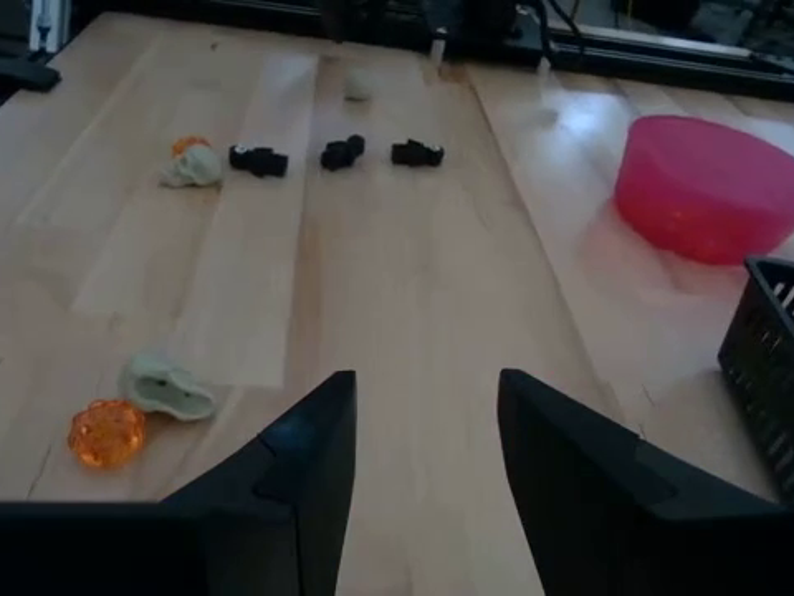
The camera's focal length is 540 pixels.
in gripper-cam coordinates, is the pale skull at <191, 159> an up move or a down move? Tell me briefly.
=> Move the hand up.
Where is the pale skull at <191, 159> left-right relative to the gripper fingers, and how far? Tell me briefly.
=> I'd say 11.3 cm to the left.
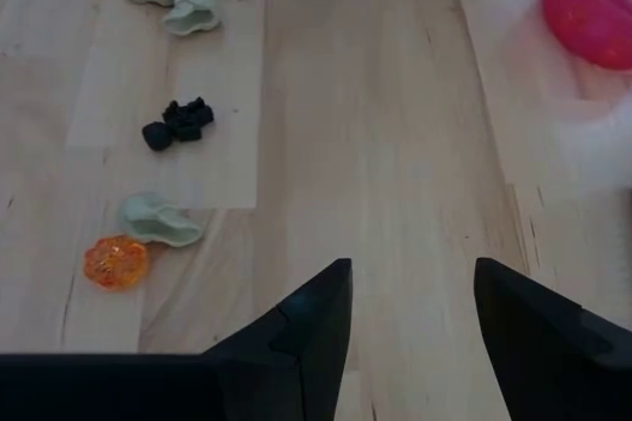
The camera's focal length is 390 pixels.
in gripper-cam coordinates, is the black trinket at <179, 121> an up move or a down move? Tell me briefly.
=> Move the hand up.
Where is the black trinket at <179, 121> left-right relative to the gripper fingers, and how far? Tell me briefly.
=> I'd say 11.0 cm to the left.
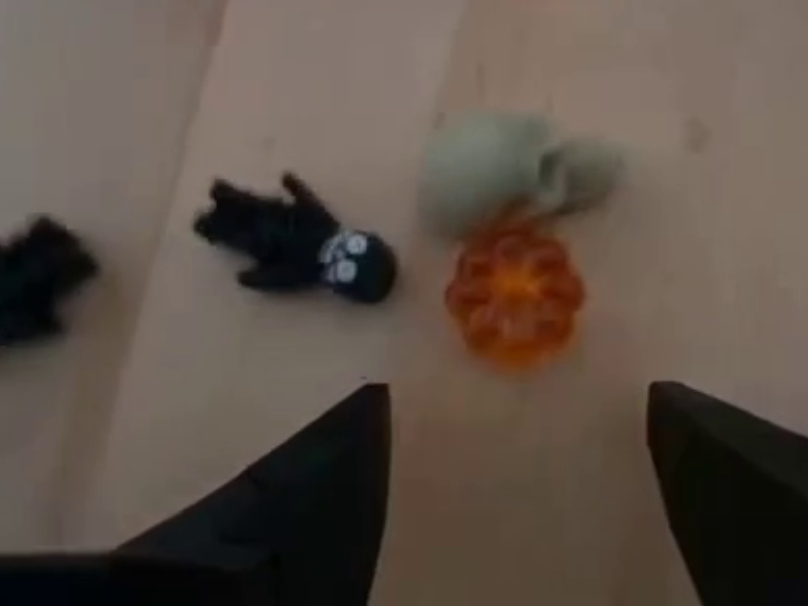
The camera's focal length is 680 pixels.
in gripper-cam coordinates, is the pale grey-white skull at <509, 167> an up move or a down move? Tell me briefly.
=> Move the hand up.
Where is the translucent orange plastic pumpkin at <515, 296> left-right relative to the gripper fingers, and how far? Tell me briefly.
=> I'd say 0.3 cm to the left.
